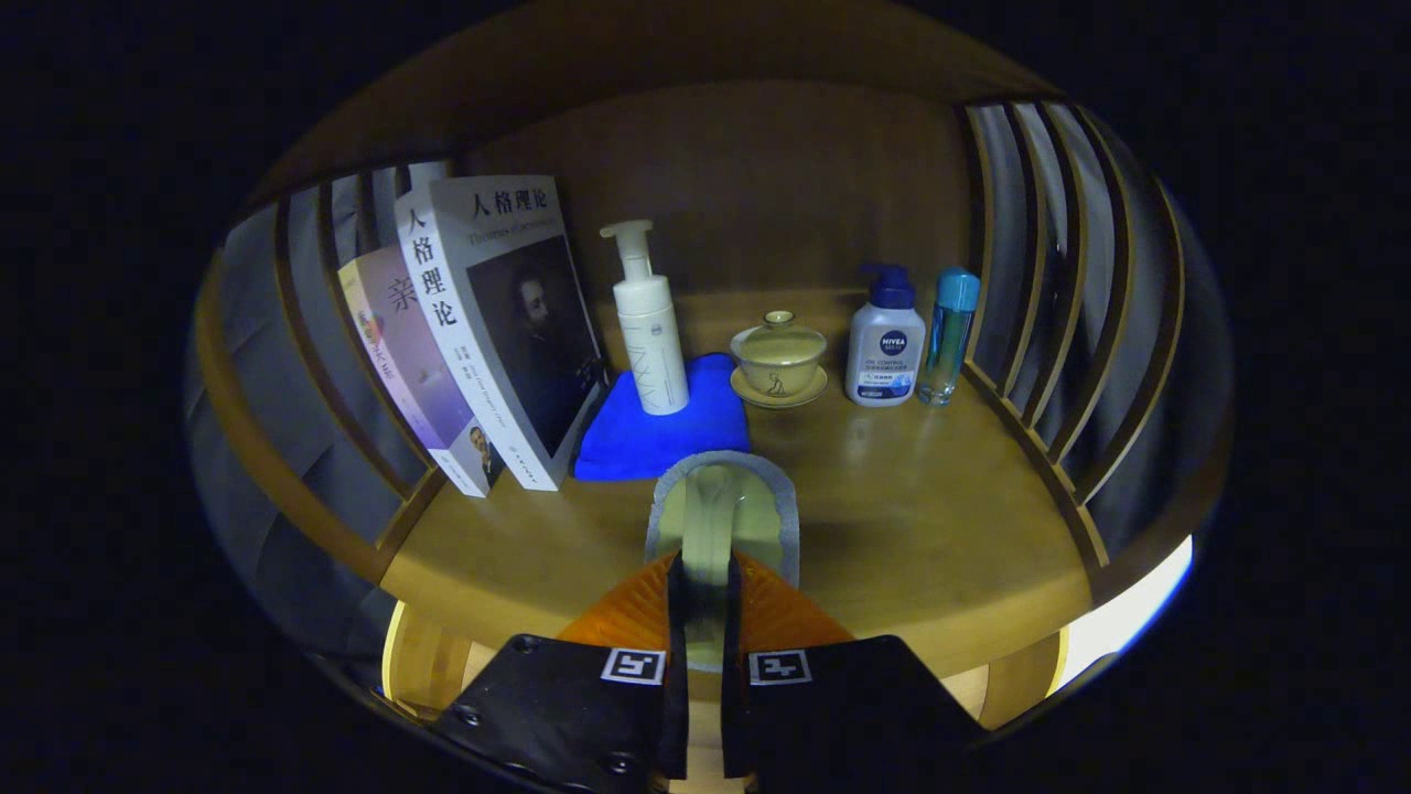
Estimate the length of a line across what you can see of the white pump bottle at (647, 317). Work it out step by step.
Physical size ~ 4.2 cm
Endpoints: (620, 324), (675, 312)
Apparent size = sqrt((675 - 620)**2 + (324 - 312)**2) = 56 px
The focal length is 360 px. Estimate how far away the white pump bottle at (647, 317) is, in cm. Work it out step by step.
Depth = focal length * physical size / apparent size = 360 * 4.2 / 56 = 27.0 cm
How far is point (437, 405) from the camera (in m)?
0.206
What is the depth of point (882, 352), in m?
0.265
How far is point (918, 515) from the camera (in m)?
0.204
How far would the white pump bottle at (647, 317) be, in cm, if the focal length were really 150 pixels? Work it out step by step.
Depth = focal length * physical size / apparent size = 150 * 4.2 / 56 = 11.2 cm
